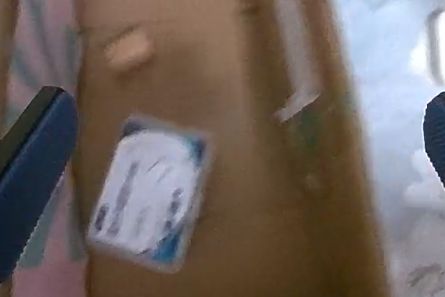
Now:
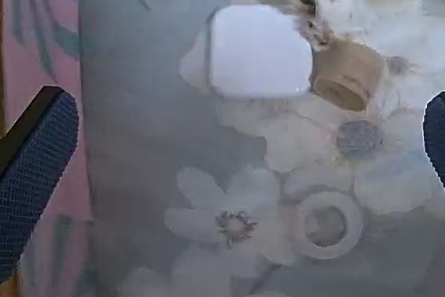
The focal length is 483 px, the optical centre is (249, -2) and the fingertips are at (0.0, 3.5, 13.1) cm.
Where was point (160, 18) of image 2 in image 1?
[385, 16]
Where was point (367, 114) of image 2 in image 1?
out of view
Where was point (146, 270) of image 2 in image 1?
[390, 239]
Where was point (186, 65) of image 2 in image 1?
[415, 59]
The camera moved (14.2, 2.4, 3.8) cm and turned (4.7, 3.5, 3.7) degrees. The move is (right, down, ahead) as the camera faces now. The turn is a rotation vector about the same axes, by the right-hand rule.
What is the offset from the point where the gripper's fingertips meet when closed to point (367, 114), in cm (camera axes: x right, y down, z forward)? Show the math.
In image 1: out of view, so can't triangulate
Estimated depth ≈ 27.5 cm
Right of the camera ≈ 7.0 cm
Down from the camera ≈ 6.9 cm
From the fingertips = (right, down, depth) − fingertips = (7.0, 6.9, 27.5) − (0.0, 3.5, 13.1) = (7.0, 3.4, 14.4) cm
Is that point where the fingertips would close? no
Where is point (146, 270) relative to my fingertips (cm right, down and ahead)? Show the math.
In image 1: (390, 239)
Lens distortion: too large to triangulate
Estimated depth ≈ 22.3 cm
Right of the camera ≈ -5.5 cm
Down from the camera ≈ 14.5 cm
From the fingertips = (right, down, depth) − fingertips = (-5.5, 14.5, 22.3) − (0.0, 3.5, 13.1) = (-5.5, 11.0, 9.2) cm
Is that point where the fingertips would close? no
